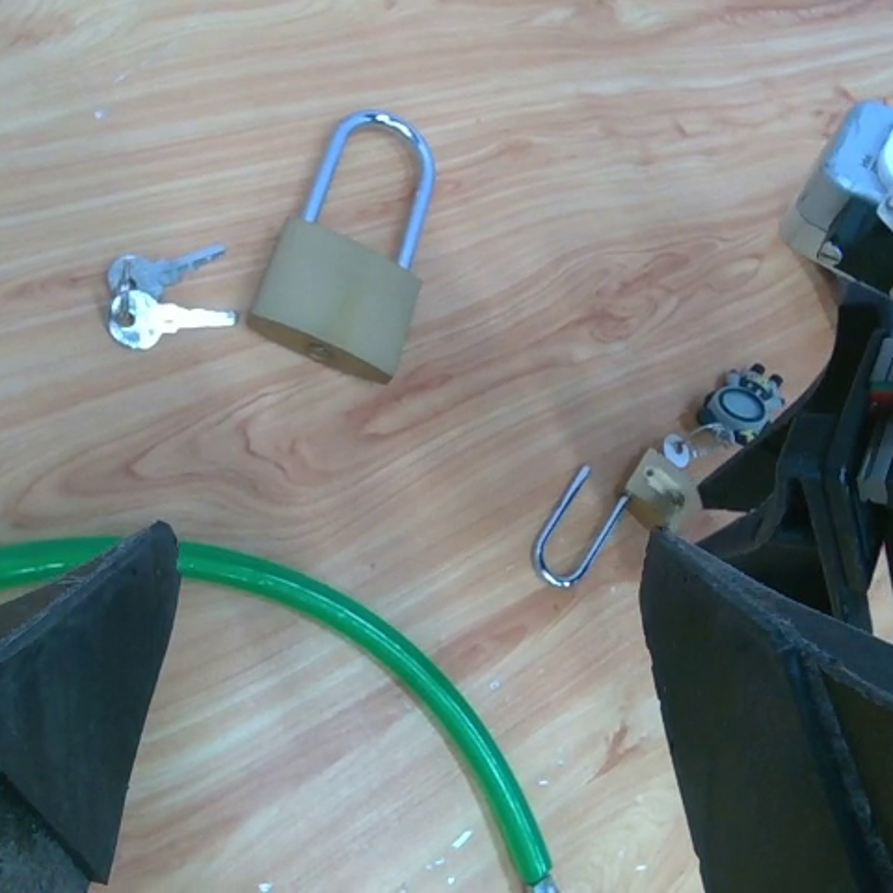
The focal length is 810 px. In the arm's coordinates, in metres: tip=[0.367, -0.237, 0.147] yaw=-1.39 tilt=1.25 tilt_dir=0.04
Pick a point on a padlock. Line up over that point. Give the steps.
Padlock: pixel (339, 293)
Going straight down, the gripper lands at: (248, 626)
Offset right in the image ≈ 0.020 m
Offset up in the image ≈ 0.118 m
Image right, in the arm's axes = (cos(yaw), sin(yaw)) = (cos(-1.39), sin(-1.39)) = (0.180, -0.984)
Image up, in the arm's axes = (-sin(yaw), cos(yaw)) = (0.984, 0.180)
Move = offset right × image right + offset up × image up = 0.020 × (0.180, -0.984) + 0.118 × (0.984, 0.180) = (0.120, 0.002) m
Target = tip + move = (0.367, -0.237) + (0.120, 0.002) = (0.487, -0.235) m
Distance to move = √(0.120² + 0.002²) = 0.120 m
Lined up to begin with (within 0.02 m)? 0.120 ≥ 0.02, so no
